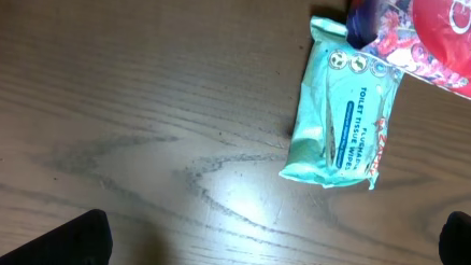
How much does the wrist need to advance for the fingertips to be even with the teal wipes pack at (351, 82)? Around 159 millimetres
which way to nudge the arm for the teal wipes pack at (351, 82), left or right Right
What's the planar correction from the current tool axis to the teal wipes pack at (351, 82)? Right 55 millimetres; down 20 millimetres
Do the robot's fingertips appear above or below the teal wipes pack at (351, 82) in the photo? Below
